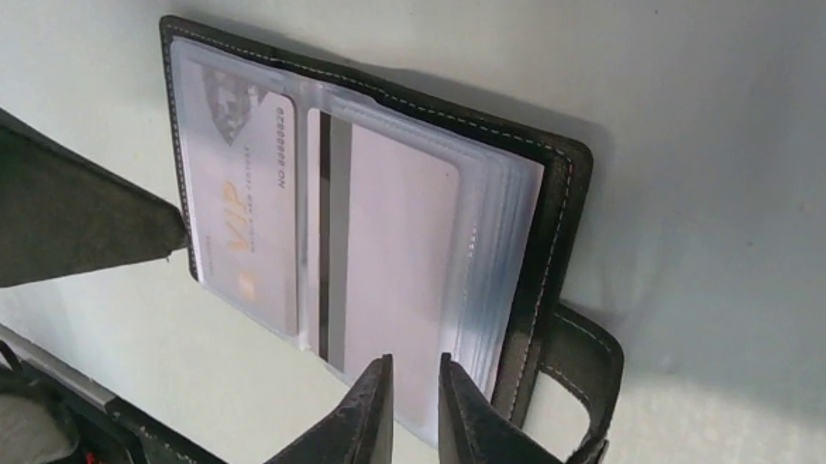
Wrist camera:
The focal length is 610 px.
Horizontal move in the image needed to bring the pale credit card at (234, 117) to the card holder at (384, 206): right.
Considering only the image's vertical axis, the way the card holder at (384, 206) lies from the pale credit card at (234, 117) is down.
